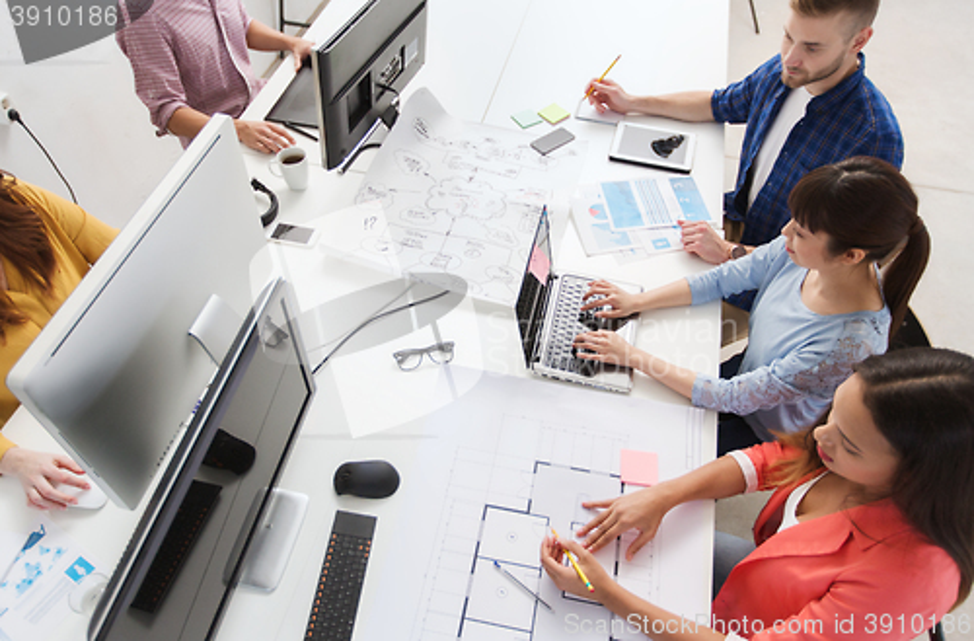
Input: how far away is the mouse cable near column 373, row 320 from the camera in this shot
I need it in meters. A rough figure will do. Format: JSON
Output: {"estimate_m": 1.40}
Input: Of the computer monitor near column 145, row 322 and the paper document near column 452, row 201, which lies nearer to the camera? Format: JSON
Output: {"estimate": "computer monitor"}
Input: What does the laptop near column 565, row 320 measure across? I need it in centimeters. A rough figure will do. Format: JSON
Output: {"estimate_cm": 31}
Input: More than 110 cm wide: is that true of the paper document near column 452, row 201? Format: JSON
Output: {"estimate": false}
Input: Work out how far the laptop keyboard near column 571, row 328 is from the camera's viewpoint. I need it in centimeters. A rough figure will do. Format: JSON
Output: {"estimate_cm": 139}
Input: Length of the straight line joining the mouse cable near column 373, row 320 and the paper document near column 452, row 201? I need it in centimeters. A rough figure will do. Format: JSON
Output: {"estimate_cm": 31}
